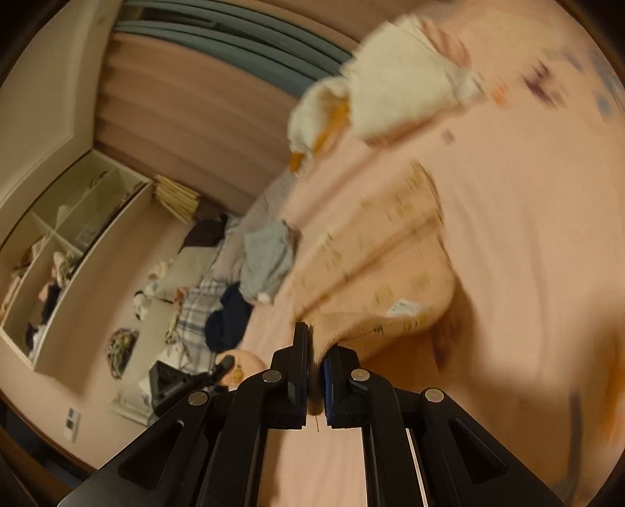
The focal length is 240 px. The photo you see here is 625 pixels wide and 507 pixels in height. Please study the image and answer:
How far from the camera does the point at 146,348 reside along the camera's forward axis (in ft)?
3.363

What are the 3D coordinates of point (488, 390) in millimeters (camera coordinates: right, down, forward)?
(133, 93, 128)

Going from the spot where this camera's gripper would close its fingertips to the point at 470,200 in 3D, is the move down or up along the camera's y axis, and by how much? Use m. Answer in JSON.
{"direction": "up", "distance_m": 0.116}

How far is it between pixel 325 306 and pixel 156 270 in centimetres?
148.4

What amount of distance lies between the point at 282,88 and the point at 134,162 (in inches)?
53.30

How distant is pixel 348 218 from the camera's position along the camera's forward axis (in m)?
0.523

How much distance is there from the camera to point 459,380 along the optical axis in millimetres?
156

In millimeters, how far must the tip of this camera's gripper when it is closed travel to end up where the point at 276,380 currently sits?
55

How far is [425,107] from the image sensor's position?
0.332 metres

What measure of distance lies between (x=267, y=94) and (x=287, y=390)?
1486mm

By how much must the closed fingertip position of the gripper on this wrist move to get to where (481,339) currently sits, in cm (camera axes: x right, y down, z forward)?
(13.9, 2.3, 2.8)

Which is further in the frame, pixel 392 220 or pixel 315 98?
pixel 315 98

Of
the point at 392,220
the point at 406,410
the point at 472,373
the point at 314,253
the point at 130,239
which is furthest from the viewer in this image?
the point at 130,239

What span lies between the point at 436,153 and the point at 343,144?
331 millimetres

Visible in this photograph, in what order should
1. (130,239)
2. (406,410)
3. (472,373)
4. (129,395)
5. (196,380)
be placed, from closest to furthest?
1. (406,410)
2. (472,373)
3. (196,380)
4. (129,395)
5. (130,239)

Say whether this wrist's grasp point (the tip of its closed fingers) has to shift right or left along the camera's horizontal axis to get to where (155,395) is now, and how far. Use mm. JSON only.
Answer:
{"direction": "left", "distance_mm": 218}

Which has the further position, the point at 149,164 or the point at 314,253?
the point at 149,164

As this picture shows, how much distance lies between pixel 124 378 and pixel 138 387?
0.138 meters

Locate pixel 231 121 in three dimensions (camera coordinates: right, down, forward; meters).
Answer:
(-0.500, -0.920, 1.251)

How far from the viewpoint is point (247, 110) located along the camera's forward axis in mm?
1191

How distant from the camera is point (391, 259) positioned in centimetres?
32.1

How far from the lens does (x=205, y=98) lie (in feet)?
3.681

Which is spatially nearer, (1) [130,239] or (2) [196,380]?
(2) [196,380]

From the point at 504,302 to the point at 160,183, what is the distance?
1.962 m

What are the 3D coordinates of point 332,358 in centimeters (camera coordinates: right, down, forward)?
(0.8, 3.5, 9.0)

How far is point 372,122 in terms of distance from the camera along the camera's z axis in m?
0.436

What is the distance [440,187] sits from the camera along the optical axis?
288 millimetres
